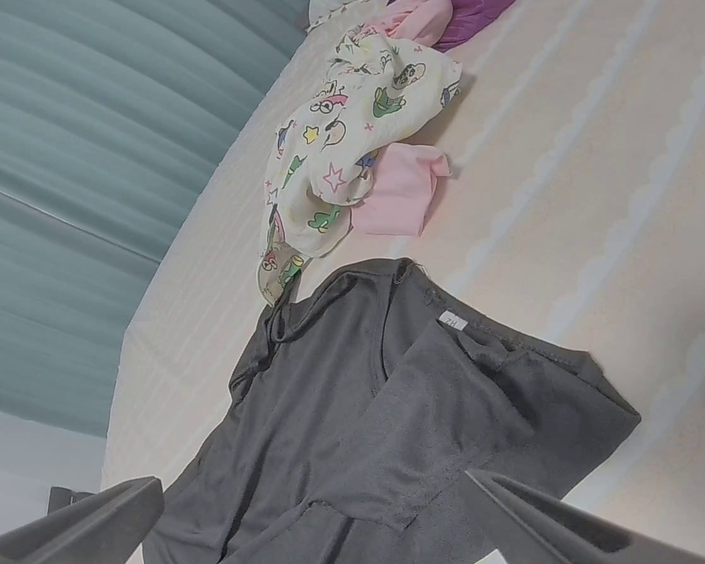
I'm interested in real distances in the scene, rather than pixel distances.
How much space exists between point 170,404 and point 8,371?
1.987 meters

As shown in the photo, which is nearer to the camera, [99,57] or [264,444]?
[264,444]

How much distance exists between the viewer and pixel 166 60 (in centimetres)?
113.0

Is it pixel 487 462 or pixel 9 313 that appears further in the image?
pixel 9 313

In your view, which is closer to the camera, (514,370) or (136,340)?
(514,370)

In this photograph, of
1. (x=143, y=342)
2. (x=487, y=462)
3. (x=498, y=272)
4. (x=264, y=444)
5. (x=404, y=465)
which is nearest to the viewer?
(x=487, y=462)

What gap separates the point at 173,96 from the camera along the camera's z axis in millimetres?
1216

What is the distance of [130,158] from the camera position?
1252mm

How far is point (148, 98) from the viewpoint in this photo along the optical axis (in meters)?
1.168

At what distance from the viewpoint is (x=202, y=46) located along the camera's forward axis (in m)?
1.170

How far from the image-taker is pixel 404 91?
321mm

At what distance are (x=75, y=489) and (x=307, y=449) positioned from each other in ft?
8.189

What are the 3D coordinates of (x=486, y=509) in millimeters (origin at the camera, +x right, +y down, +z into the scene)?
(37, 58, 72)

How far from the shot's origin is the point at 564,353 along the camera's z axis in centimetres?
16.8

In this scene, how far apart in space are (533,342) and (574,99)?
202mm

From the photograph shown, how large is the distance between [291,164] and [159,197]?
4.439 ft

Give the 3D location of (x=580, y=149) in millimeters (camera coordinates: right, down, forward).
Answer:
(167, -98, 211)

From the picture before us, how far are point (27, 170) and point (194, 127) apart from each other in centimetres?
82.1

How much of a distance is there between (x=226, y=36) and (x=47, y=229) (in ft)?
4.116

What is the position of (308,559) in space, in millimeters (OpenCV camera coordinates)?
(-26, 208, 194)

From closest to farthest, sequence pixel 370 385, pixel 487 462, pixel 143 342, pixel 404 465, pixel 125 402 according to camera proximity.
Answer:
pixel 487 462 → pixel 404 465 → pixel 370 385 → pixel 125 402 → pixel 143 342

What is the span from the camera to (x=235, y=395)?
350 millimetres

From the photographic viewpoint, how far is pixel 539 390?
16.1 centimetres
